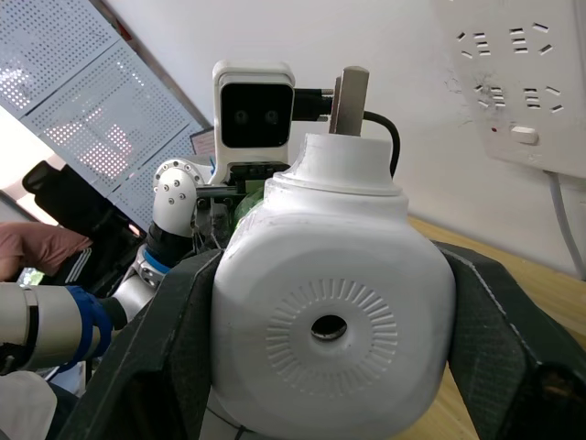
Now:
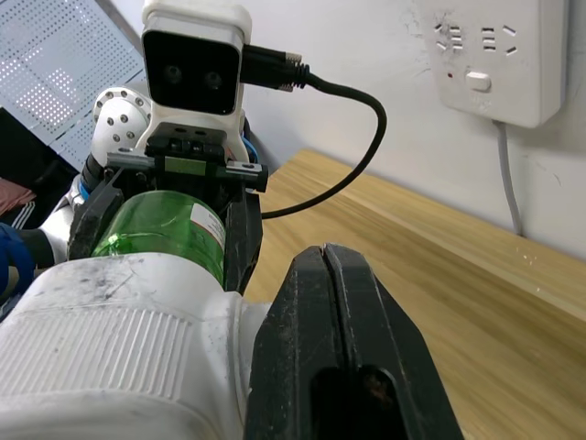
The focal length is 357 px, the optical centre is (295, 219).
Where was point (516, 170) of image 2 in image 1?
[573, 215]
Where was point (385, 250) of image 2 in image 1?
hidden
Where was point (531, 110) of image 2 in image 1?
[583, 162]
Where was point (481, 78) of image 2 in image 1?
[527, 132]
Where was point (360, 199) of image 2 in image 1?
hidden
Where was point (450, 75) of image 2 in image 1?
[494, 129]
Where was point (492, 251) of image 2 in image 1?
[554, 299]
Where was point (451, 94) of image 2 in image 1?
[497, 147]
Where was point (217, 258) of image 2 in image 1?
hidden
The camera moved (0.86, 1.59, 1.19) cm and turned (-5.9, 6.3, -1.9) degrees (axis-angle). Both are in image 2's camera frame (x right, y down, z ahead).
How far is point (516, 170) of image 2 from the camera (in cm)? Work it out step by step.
Same point in image 1: (573, 215)
Lens distortion: small
Without the rotation = (573, 215) rotated by (5.9, -6.3, 1.9) degrees = (516, 188)
Parallax in y = 188 − 170 = 18 px
Pixels from centre = 188 − 219 = -31 px
Depth = (focal length × move down − pixels from centre × move ahead) / parallax = (357 × 1.59 − (-31) × 1.19) / 18 = (567.63 − (-36.89)) / 18 = 604.52 / 18 = 33.6 cm
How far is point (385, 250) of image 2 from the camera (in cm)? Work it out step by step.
Same point in image 1: hidden, so can't triangulate
Depth ≈ 43.7 cm
